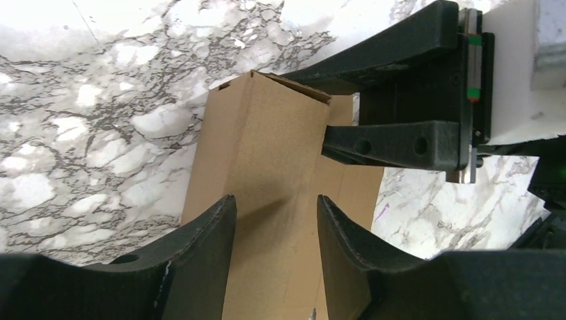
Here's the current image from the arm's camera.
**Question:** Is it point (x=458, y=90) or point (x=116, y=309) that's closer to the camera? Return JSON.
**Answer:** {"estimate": "point (x=116, y=309)"}

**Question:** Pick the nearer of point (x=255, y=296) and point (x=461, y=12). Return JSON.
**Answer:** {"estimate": "point (x=461, y=12)"}

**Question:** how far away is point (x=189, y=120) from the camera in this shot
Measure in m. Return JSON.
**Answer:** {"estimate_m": 0.227}

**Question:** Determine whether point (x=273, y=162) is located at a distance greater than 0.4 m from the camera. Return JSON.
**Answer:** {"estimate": false}

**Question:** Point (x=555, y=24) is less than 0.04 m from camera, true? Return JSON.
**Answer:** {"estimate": false}

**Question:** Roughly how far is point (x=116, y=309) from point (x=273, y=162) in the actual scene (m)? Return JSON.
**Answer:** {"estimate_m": 0.112}

